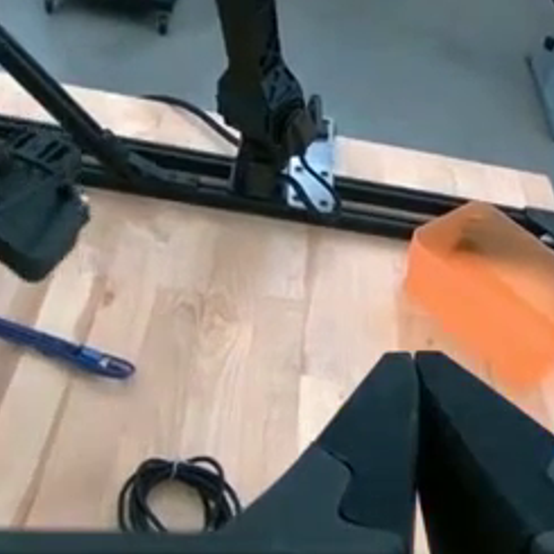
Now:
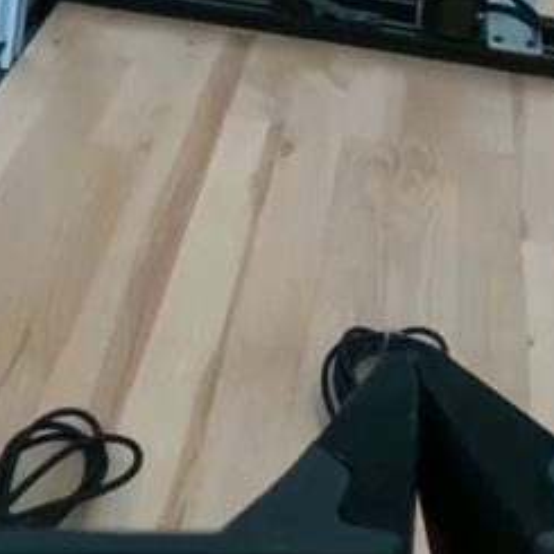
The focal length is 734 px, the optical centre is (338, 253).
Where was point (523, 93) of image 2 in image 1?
[317, 244]
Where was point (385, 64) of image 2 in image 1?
[202, 218]
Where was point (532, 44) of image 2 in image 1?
[324, 202]
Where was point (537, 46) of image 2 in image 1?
[328, 204]
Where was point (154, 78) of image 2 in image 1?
out of view
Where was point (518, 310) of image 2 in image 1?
[292, 436]
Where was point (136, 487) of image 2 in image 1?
out of view
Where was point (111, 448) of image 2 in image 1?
out of view
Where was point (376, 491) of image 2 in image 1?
on the gripper
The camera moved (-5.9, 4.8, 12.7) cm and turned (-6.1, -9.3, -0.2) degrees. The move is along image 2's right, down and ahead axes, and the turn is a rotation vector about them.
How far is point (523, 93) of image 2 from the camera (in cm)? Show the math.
In image 1: (317, 244)
Lens distortion: small
Without the rotation = (317, 244) rotated by (6.1, 9.3, 0.2) degrees = (437, 165)
Shift in x = 437 − 523 = -86 px
Pixels from centre = 437 − 338 = 99 px
Depth = (focal length × move right − pixels from centre × move ahead) / shift = (734 × (-5.9) − 99 × 12.7) / (-86) = (-4330.6 − 1257.3) / (-86) = -5587.9 / (-86) = 65.0 cm
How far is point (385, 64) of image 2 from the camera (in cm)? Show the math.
In image 1: (202, 218)
Lens distortion: small
Without the rotation = (202, 218) rotated by (6.1, 9.3, 0.2) degrees = (322, 140)
Shift in y = 140 − 64 = 76 px
Pixels from centre = 140 − 253 = -113 px
Depth = (focal length × move down − pixels from centre × move ahead) / shift = (734 × 4.8 − (-113) × 12.7) / 76 = (3523.2 − (-1435.1)) / 76 = 4958.3 / 76 = 65.2 cm
